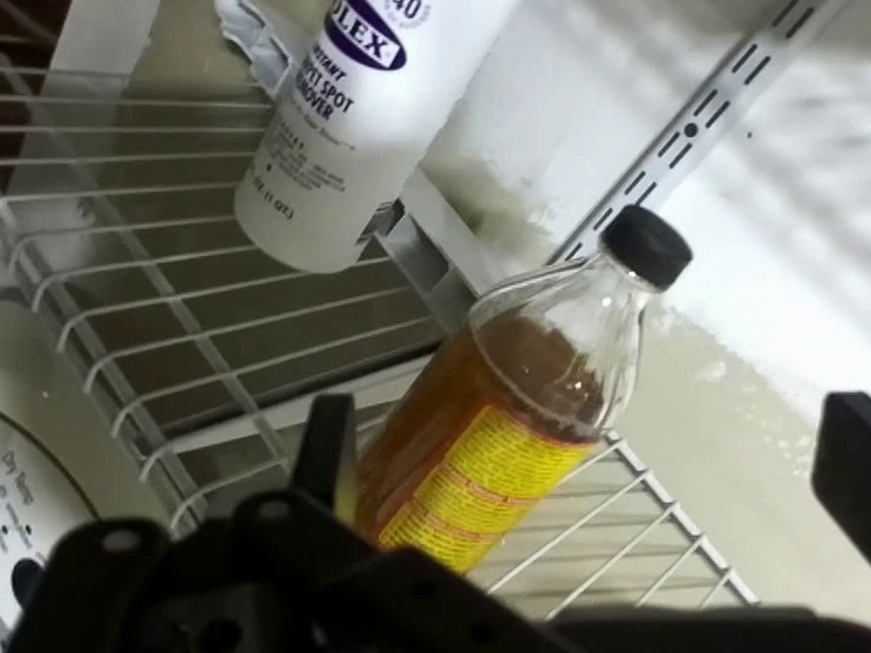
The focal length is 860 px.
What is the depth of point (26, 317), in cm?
63.3
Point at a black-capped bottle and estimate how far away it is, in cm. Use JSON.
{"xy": [508, 420], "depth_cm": 30.3}
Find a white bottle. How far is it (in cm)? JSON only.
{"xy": [376, 99], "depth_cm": 41.3}
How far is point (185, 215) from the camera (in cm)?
49.3
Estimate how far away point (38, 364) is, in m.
0.573
